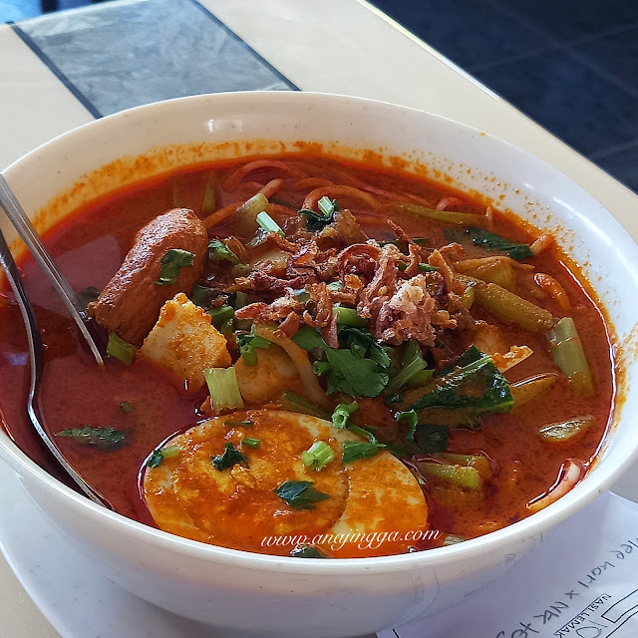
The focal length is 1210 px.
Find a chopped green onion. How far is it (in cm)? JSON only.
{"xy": [571, 356], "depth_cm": 39.1}
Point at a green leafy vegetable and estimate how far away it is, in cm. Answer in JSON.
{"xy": [469, 387], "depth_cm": 36.7}
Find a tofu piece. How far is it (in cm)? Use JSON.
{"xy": [185, 342], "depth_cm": 36.7}
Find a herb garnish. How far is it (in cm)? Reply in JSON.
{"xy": [96, 437], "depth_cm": 35.2}
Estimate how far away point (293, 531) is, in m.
0.329
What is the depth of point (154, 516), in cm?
33.1
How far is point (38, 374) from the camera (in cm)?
36.4
